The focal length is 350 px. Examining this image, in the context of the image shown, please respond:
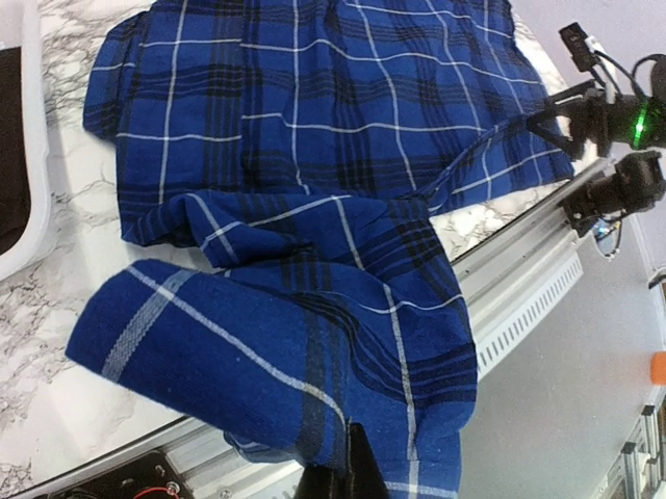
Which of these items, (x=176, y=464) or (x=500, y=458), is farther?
(x=500, y=458)

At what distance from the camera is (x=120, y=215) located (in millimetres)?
249

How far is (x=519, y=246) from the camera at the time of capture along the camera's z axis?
41.0 cm

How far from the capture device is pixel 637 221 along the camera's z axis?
0.568 metres

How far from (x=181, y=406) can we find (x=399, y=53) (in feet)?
1.449

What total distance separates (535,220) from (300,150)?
0.331 meters

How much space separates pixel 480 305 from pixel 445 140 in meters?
0.193

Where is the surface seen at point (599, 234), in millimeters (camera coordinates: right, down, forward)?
(451, -38, 492)

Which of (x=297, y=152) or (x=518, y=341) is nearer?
(x=297, y=152)

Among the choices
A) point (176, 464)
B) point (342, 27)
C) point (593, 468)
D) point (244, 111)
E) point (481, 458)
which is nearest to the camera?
point (176, 464)

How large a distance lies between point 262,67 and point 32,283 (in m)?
0.302

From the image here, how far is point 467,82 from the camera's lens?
0.421 m

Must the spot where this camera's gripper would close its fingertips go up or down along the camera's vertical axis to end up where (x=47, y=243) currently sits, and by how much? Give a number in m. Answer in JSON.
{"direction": "up", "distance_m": 0.063}

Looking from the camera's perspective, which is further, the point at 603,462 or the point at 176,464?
the point at 603,462

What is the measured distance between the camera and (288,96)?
0.322m

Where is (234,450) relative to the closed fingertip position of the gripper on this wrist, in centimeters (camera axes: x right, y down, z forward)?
(-9.0, 11.1, 16.5)

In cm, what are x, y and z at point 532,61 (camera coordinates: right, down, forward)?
(37.0, -37.4, 53.3)

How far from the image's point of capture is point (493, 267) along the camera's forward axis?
38.7cm

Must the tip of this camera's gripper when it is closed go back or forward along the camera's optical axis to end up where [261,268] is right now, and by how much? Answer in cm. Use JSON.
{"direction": "forward", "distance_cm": 13.6}

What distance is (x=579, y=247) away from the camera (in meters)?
0.462

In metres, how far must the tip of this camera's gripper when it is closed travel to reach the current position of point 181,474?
0.236

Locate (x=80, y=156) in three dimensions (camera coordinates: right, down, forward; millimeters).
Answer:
(-238, -92, 254)

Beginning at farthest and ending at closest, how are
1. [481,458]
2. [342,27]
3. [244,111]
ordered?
1. [342,27]
2. [481,458]
3. [244,111]

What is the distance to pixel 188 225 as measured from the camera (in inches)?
9.83

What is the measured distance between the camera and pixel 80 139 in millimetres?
256

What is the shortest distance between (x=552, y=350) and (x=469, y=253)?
0.192m

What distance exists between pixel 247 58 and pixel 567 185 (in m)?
0.501
